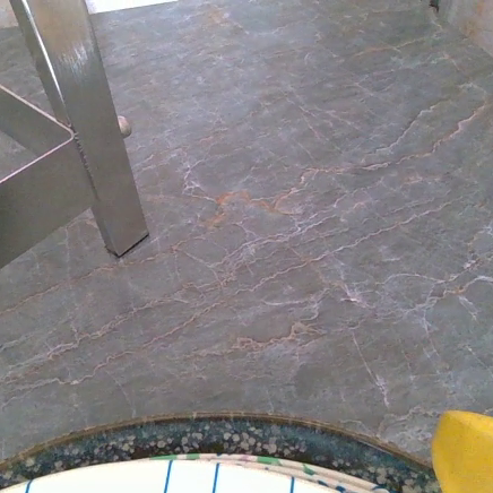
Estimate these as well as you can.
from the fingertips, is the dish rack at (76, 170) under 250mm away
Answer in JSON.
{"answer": true}
